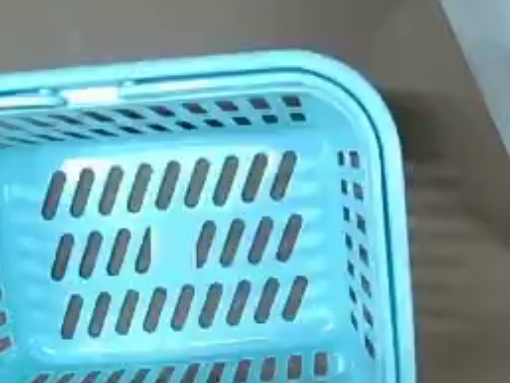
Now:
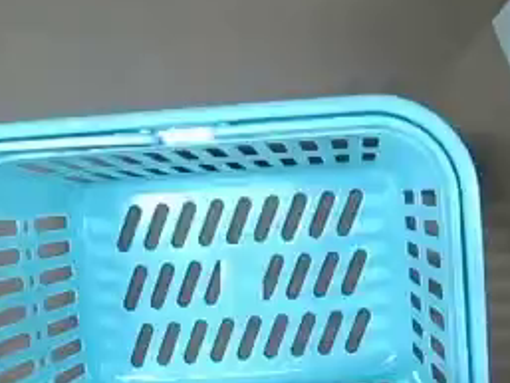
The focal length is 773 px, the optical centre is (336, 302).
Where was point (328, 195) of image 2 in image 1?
[261, 158]
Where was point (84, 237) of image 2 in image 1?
[5, 204]
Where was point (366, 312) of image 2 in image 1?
[302, 279]
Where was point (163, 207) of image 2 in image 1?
[89, 172]
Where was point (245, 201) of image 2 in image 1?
[174, 165]
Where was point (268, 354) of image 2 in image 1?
[203, 324]
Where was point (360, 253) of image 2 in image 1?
[295, 217]
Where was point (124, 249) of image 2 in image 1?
[48, 216]
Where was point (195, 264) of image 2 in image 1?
[124, 232]
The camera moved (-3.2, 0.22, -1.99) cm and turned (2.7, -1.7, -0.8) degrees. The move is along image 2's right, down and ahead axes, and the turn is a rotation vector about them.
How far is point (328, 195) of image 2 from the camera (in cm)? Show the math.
Same point in image 1: (261, 158)
Lens distortion: small
Corrected for the turn = (261, 158) rotated by (-2.7, 1.7, 0.8) degrees = (286, 195)
Parallax in x = 286 - 328 = -42 px
Pixels from centre = 286 - 336 = -50 px
Depth = (focal length × move right - pixels from centre × move ahead) / parallax = (773 × (-3.2) - (-50) × (-1.99)) / (-42) = (-2473.6 - 99.5) / (-42) = -2573.1 / (-42) = 61.3 cm
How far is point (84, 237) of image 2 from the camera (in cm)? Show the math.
Same point in image 1: (5, 204)
Lens distortion: small
Corrected for the turn = (5, 204) rotated by (-2.7, 1.7, 0.8) degrees = (34, 237)
Parallax in x = 34 - 84 = -50 px
Pixels from centre = 34 - 336 = -302 px
Depth = (focal length × move right - pixels from centre × move ahead) / parallax = (773 × (-3.2) - (-302) × (-1.99)) / (-50) = (-2473.6 - 600.98) / (-50) = -3074.58 / (-50) = 61.5 cm
